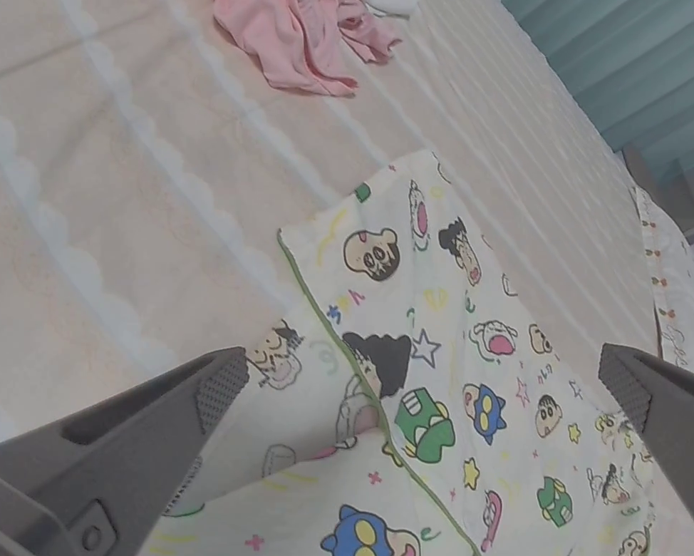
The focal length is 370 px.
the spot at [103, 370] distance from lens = 166 mm
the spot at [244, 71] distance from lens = 252 mm
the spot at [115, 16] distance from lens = 197 mm
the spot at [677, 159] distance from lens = 1136 mm
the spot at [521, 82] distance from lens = 634 mm
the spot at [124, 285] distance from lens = 181 mm
